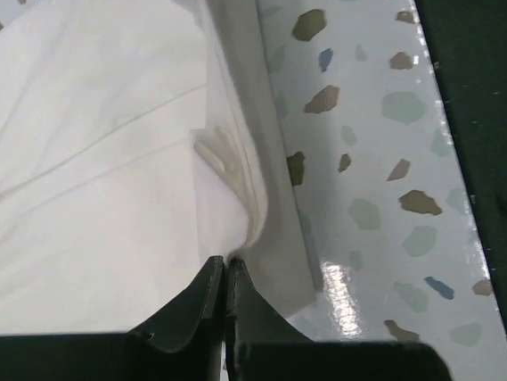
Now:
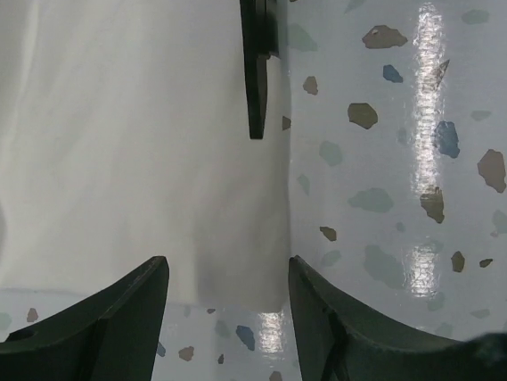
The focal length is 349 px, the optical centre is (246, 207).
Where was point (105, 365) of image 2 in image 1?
on the gripper
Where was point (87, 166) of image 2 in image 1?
[20, 270]
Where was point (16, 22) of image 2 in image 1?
out of view
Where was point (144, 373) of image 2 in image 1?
on the gripper
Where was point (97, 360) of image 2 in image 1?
on the gripper
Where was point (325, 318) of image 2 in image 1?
on the gripper
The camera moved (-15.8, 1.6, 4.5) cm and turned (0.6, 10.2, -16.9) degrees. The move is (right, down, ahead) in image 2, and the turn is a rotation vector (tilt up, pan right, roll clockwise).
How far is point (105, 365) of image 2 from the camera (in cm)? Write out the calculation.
Match in image 1: it moves with the camera, so can't triangulate
Depth ≈ 8.2 cm
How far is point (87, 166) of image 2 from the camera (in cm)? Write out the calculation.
Match in image 1: (20, 270)
Lens distortion: small
Without the rotation = (20, 270) rotated by (-0.6, -10.2, 16.9) degrees = (-92, 195)
Disparity in x = -92 − 87 = -179 px
Pixels from centre = -92 − 246 = -338 px
Depth = (focal length × move right − pixels from centre × move ahead) ÷ disparity = (349 × (-15.8) − (-338) × 4.5) ÷ (-179) = (-5514.2 − (-1521)) ÷ (-179) = -3993.2 ÷ (-179) = 22.3 cm
